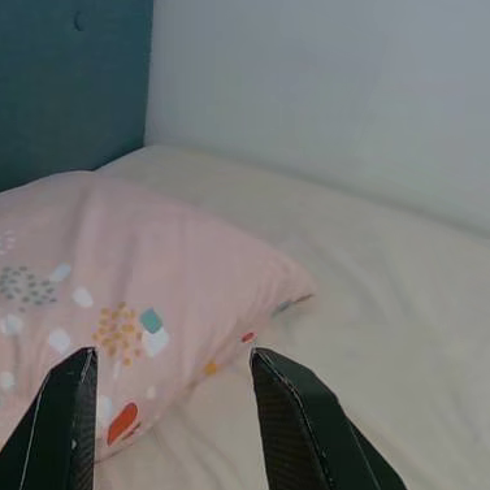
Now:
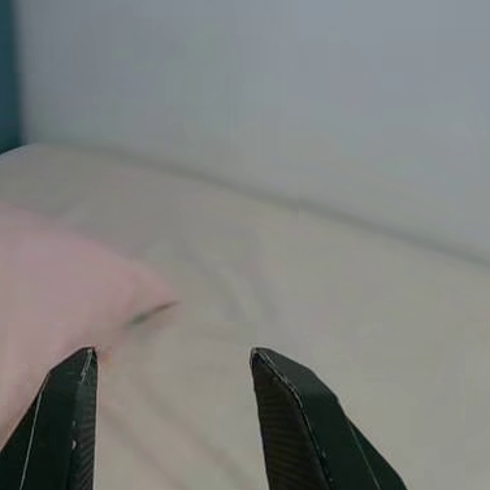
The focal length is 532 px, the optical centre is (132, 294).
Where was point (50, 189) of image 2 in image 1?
[178, 186]
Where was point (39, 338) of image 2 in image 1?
[213, 314]
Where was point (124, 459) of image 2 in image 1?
hidden
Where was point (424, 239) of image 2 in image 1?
out of view
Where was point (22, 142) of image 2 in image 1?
[146, 143]
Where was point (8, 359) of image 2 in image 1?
[191, 329]
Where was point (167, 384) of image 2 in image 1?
[317, 366]
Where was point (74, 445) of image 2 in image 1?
on the gripper
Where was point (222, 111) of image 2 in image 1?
[351, 113]
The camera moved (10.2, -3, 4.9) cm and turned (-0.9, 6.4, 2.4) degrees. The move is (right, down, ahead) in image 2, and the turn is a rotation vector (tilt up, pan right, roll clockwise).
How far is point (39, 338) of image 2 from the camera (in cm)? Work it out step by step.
Same point in image 1: (213, 314)
Lens distortion: small
Corrected for the turn = (213, 314) rotated by (0.9, -6.4, -2.4) degrees = (154, 303)
Shift in x = 154 − 39 = 115 px
Pixels from centre = 154 − 132 = 22 px
Depth = (focal length × move right − pixels from centre × move ahead) ÷ shift = (532 × 10.2 − 22 × 4.9) ÷ 115 = (5426.4 − 107.8) ÷ 115 = 5318.6 ÷ 115 = 46.2 cm
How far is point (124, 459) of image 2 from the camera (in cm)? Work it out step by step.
Same point in image 1: hidden, so can't triangulate
Depth by eye ≈ 46.0 cm
